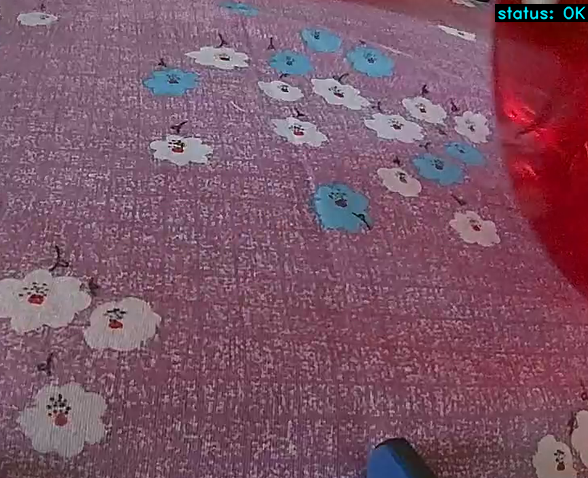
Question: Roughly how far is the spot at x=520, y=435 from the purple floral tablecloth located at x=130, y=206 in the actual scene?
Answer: Somewhere around 0.140 meters.

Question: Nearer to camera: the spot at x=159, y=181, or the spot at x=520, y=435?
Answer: the spot at x=520, y=435

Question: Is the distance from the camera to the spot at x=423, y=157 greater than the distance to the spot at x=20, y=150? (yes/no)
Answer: yes

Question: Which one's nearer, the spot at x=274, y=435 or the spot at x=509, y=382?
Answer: The spot at x=274, y=435.

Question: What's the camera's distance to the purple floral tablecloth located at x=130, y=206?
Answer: 0.149 meters.

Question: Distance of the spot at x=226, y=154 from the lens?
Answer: That's 0.177 meters.

